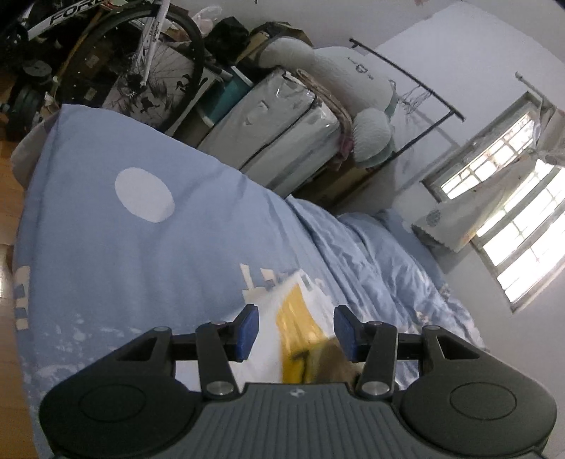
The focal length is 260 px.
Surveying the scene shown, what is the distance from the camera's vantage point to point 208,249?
0.342 metres

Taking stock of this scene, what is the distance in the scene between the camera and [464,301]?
3.887 feet

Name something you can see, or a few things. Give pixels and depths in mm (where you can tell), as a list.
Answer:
- large plush toy (353, 92): 996 mm
- sneaker (334, 367)
- clothes rail (405, 73): 1293 mm
- window (511, 240)
- bag (292, 311)
- blue duvet (159, 268): 253 mm

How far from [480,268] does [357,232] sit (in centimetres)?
77.6

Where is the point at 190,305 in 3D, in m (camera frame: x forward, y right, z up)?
(0.258, -0.112, -0.061)

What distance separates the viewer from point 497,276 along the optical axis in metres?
1.190

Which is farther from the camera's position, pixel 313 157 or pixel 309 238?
pixel 313 157

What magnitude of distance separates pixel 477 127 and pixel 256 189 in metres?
1.525

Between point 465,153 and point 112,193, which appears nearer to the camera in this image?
point 112,193

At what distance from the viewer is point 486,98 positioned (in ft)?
4.016

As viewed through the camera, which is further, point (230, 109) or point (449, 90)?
point (449, 90)

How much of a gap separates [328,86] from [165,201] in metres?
0.978

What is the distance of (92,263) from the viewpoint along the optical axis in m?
0.185

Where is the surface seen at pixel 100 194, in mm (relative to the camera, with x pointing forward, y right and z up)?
(232, -221, 61)

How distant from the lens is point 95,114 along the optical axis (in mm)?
285

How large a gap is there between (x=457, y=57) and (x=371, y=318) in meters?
2.030

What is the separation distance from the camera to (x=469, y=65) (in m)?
1.279

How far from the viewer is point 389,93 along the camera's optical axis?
1041mm
